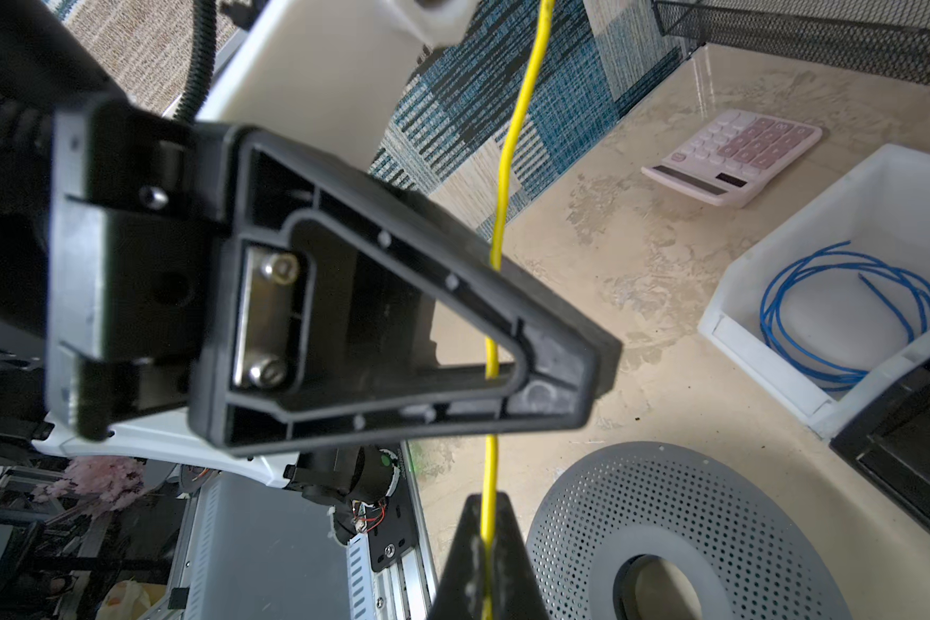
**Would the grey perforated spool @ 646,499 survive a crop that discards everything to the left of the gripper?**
yes

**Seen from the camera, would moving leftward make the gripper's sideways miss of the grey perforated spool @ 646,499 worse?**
yes

